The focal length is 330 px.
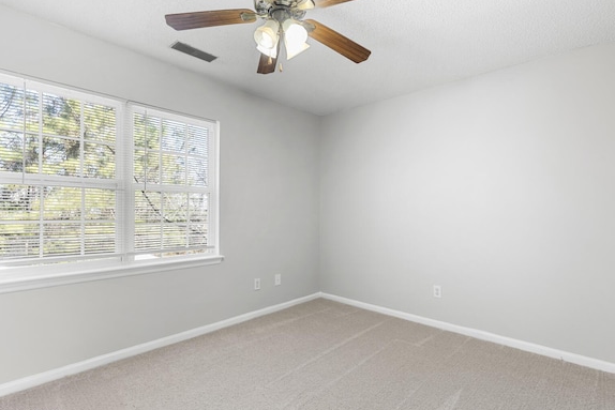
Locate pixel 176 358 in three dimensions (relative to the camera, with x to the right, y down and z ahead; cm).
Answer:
(-104, 122, 259)

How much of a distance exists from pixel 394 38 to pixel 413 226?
73.9 inches

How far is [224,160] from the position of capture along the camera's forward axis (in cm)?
331

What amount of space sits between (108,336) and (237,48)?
96.3 inches

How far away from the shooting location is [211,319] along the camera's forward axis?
3.17 meters

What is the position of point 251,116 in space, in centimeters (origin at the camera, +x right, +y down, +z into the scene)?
(-61, -97, 356)

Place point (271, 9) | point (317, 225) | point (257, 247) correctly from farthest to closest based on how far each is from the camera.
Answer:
point (317, 225), point (257, 247), point (271, 9)

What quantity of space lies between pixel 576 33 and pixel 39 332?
168 inches

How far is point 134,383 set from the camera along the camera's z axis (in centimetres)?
220

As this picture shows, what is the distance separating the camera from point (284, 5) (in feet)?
5.62

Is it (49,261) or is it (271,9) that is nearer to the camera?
(271,9)

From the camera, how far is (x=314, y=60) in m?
2.77

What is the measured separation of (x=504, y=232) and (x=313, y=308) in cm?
216

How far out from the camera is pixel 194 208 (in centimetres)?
313

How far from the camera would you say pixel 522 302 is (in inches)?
110

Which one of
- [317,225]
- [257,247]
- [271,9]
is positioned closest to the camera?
[271,9]

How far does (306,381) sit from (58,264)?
1.94 m

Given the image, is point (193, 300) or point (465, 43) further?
point (193, 300)

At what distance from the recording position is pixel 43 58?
2.25 m

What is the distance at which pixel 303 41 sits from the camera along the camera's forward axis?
171cm

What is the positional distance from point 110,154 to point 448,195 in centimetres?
304

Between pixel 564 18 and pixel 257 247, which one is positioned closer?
pixel 564 18

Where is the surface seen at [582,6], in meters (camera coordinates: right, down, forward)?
(1.70, -1.22, 2.03)
